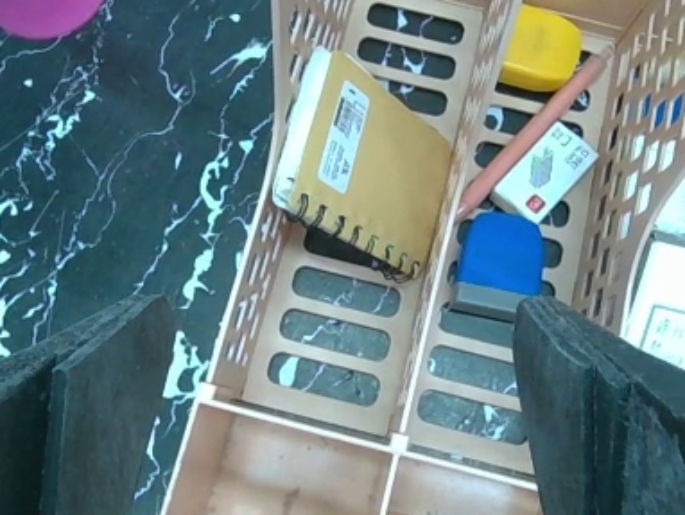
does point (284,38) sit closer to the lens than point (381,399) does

Yes.

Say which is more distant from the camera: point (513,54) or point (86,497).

Point (513,54) is the more distant one.

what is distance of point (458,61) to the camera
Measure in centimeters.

About 40.6 cm.

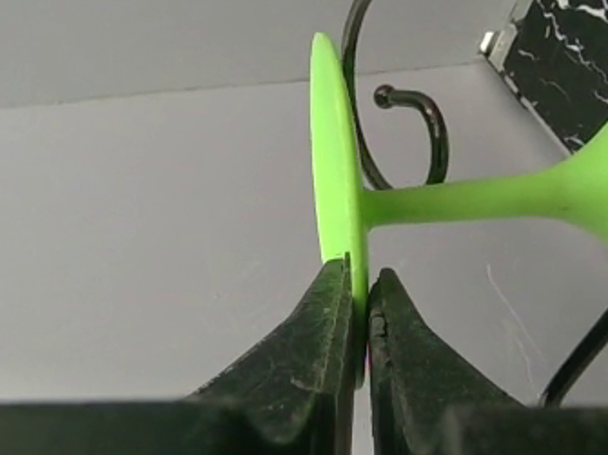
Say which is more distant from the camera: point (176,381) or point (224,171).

Point (224,171) is the more distant one.

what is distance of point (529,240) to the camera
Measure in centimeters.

About 54.4 cm.

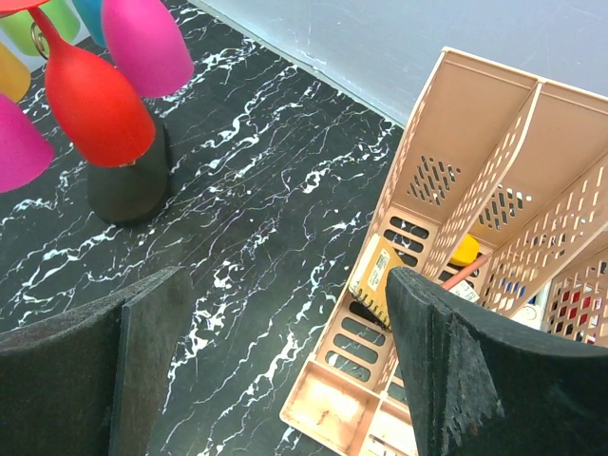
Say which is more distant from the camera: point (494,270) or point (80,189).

Point (80,189) is the more distant one.

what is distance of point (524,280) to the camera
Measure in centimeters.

About 37.1 cm.

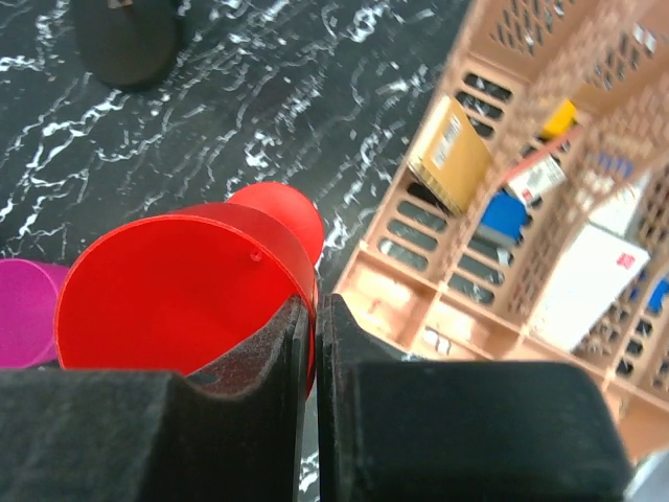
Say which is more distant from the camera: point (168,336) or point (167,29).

Point (167,29) is the more distant one.

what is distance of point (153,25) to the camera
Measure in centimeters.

About 48.0 cm.

